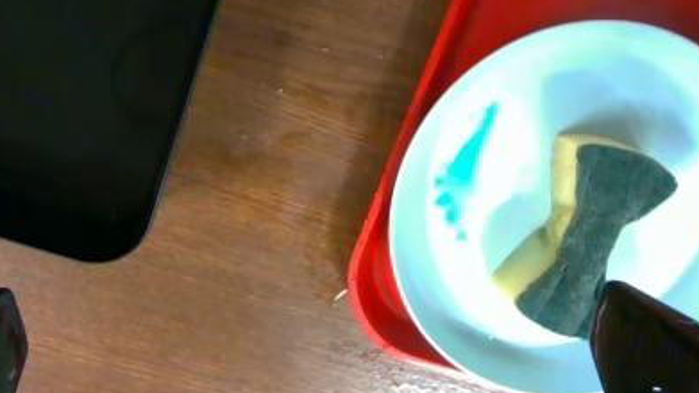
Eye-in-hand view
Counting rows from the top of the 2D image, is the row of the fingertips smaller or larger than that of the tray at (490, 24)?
Larger.
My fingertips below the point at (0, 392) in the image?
No.
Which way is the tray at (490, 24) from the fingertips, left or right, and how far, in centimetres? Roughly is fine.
8 centimeters right.
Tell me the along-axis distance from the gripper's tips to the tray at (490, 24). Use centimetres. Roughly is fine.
About 19 centimeters.
